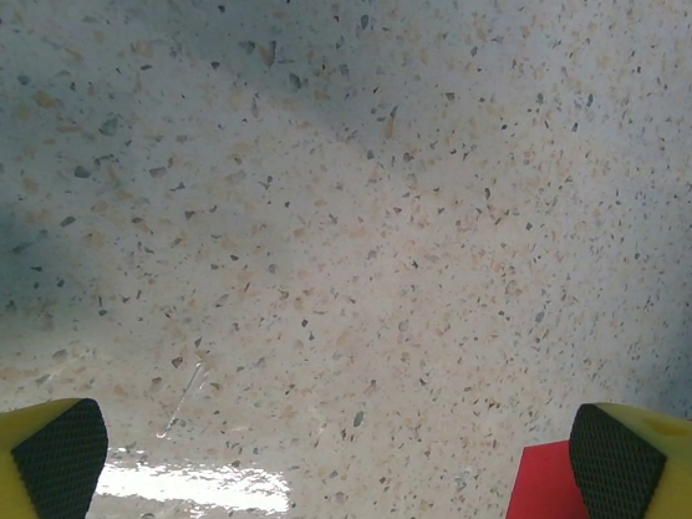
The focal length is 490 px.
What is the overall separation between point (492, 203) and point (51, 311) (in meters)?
0.14

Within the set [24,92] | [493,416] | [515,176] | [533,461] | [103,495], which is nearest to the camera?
[24,92]

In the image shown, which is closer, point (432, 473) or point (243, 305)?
point (243, 305)

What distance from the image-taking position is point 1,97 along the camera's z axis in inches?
3.69

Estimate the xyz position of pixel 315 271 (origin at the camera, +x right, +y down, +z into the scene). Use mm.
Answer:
(-9, 4, 139)

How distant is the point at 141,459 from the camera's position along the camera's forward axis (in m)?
0.13

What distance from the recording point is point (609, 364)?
0.23 meters

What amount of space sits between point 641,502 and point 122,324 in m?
0.11

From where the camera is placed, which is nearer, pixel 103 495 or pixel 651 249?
pixel 103 495

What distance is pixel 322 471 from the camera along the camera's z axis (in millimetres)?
157

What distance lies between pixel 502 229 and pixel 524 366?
0.199 ft

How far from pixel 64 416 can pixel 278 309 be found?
0.06 metres

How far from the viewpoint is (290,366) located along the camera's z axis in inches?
5.59

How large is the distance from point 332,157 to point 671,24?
159 millimetres

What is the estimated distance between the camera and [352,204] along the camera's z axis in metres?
0.14

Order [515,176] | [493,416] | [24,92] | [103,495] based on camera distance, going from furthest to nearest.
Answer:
[493,416] → [515,176] → [103,495] → [24,92]

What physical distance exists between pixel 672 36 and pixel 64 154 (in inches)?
8.80

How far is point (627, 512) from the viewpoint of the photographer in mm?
79

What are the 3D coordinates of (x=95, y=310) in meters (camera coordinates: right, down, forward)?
(-0.059, 0.012, 0.112)

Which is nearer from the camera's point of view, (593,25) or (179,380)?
(179,380)

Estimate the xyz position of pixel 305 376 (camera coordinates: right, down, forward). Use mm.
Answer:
(-12, 35, 146)

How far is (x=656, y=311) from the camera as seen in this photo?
23.6 cm

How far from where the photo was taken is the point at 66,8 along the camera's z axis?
0.10m
